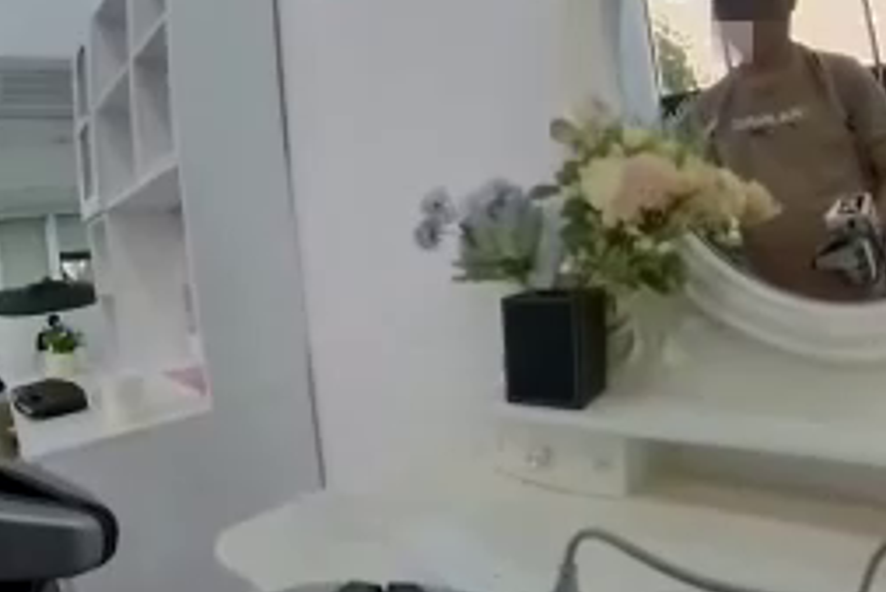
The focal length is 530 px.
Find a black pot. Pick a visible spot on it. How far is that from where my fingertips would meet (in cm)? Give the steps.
Where the fingertips would meet: at (348, 570), depth ≈ 10.7 cm
Black pot: at (555, 352), depth ≈ 53.8 cm
Ahead = object depth - fingertip depth = 53.8 - 10.7 = 43.1 cm
Right of the fingertips ≈ 18.9 cm
Down from the fingertips ≈ -2.1 cm
Straight-line distance = sqrt(ahead^2 + right^2 + down^2) = sqrt(43.1^2 + 18.9^2 + (-2.1)^2) = 47.1 cm
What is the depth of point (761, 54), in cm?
46.8
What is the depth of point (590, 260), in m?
0.53
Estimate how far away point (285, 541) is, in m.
0.52
